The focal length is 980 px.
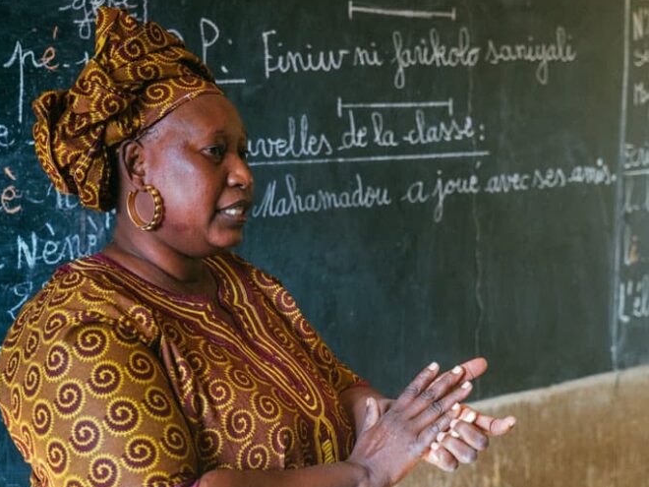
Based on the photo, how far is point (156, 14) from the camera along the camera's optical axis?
107 inches

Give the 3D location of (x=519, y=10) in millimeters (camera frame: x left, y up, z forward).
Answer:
(-719, 859, 3610)

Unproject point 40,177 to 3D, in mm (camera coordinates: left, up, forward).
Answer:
(731, 170, 2544)

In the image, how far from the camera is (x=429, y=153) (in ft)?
11.1

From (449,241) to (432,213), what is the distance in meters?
0.13

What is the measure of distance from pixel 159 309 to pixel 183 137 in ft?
0.93

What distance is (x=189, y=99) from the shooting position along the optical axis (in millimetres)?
1620

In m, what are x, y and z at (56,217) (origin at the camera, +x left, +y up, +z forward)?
(0.70, 0.07, 2.58)

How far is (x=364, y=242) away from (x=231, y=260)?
4.35 feet

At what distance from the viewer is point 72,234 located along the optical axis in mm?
2613

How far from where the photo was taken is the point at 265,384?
1630 mm

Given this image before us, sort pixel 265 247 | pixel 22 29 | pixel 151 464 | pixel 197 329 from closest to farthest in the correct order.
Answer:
pixel 151 464 → pixel 197 329 → pixel 22 29 → pixel 265 247

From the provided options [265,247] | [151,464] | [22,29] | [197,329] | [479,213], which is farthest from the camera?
[479,213]

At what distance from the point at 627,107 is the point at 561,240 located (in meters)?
0.65

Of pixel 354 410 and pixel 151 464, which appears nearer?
pixel 151 464

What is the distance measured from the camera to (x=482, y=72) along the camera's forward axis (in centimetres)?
351

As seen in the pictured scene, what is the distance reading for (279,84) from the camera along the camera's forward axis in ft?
9.79

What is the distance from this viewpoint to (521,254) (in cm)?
369

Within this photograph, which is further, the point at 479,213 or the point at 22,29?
the point at 479,213

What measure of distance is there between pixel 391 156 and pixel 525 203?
67cm

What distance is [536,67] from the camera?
3.68m

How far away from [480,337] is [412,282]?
1.31 feet

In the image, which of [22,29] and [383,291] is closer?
[22,29]
